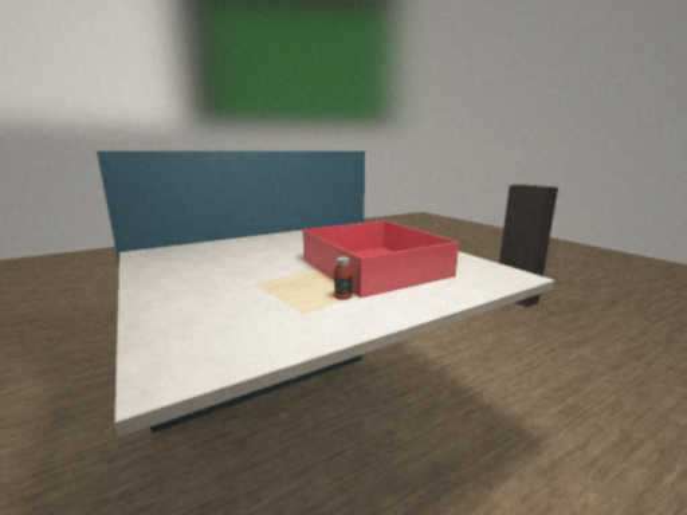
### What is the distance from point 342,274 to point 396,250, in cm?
47.1

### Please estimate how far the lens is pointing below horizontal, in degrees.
17

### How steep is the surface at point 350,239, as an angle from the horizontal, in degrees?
90

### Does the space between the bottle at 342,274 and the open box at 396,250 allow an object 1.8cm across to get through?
No

